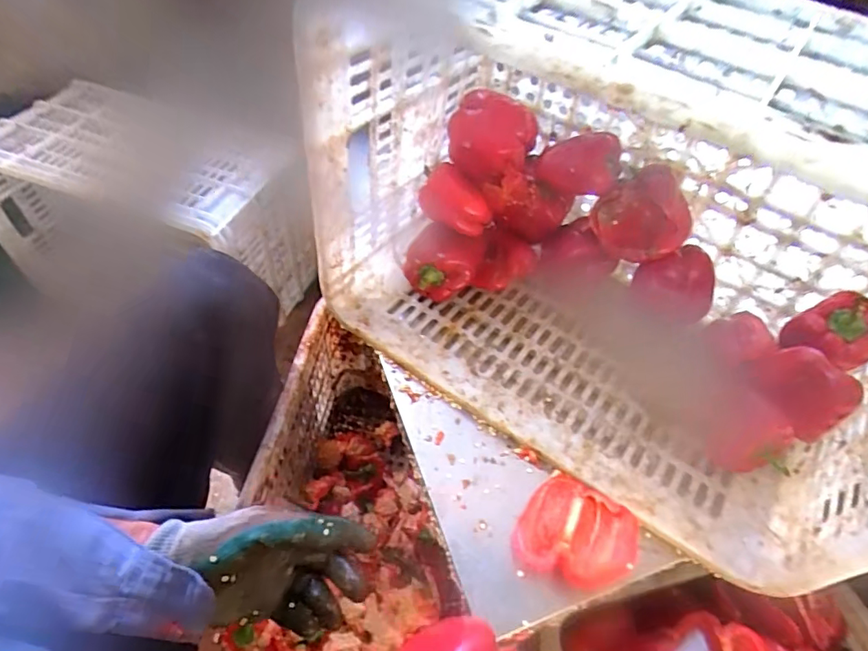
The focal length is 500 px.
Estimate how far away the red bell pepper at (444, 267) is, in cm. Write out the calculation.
Edges: (457, 232), (423, 296)
Real size ~ 8.5 cm
Apparent size = sqrt((457 - 423)**2 + (296 - 232)**2) = 72 px
Distance = focal length * real size / apparent size = 500 * 8.5 / 72 = 59.0 cm
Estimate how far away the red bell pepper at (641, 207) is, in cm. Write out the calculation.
Edges: (597, 240), (685, 199)
Real size ~ 10.4 cm
Apparent size = sqrt((685 - 597)**2 + (240 - 199)**2) = 97 px
Distance = focal length * real size / apparent size = 500 * 10.4 / 97 = 53.6 cm
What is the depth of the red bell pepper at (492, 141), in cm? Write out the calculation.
Edges: (490, 90), (490, 181)
Real size ~ 9.9 cm
Apparent size = 181 - 90 = 91 px
Distance = focal length * real size / apparent size = 500 * 9.9 / 91 = 54.4 cm
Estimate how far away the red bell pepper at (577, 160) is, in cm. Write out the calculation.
Edges: (532, 169), (620, 169)
Real size ~ 9.4 cm
Apparent size = 620 - 532 = 88 px
Distance = focal length * real size / apparent size = 500 * 9.4 / 88 = 53.4 cm
